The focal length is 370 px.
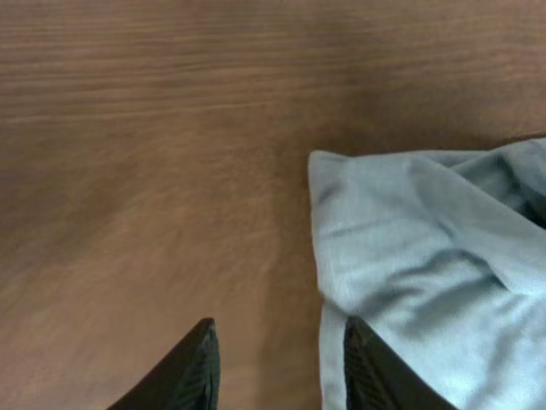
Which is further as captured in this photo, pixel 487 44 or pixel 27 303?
pixel 487 44

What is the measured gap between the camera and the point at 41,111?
19.5 cm

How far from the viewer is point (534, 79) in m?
0.227

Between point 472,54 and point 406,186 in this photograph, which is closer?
point 406,186

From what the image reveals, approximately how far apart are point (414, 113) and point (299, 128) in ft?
0.230

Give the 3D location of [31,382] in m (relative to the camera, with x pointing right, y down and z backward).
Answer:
(-0.111, 0.082, -0.172)

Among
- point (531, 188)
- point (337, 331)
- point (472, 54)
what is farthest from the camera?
point (472, 54)

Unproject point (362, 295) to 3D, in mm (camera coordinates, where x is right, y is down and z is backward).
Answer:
(43, 43, -175)

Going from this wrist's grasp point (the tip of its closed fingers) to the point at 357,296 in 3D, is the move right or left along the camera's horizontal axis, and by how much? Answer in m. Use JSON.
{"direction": "right", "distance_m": 0.038}

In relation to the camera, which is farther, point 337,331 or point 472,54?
point 472,54

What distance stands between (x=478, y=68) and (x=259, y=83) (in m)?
0.137

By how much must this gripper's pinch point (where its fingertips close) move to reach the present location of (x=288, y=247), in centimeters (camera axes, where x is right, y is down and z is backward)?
(0.6, -1.1, -9.9)

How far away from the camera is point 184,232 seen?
0.190 meters

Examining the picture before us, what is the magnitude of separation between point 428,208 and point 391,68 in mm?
90

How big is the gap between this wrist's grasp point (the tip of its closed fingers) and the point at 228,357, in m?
0.099

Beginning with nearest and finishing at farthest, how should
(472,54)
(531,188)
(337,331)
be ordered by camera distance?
(337,331), (531,188), (472,54)

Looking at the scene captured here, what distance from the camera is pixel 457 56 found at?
22.5cm

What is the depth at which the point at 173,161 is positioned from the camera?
0.644ft

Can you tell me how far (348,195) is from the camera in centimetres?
18.1

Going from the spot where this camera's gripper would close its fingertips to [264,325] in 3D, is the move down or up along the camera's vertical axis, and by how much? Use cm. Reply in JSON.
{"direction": "down", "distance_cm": 2.7}

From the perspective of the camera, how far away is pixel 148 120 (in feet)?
0.653

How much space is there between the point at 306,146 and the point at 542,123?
0.151m

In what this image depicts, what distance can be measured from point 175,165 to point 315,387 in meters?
0.134

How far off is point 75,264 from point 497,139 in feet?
0.803

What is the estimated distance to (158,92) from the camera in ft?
0.663

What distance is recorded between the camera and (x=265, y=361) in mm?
183

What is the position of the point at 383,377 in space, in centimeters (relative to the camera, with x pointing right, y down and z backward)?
(1.9, 3.0, -6.3)
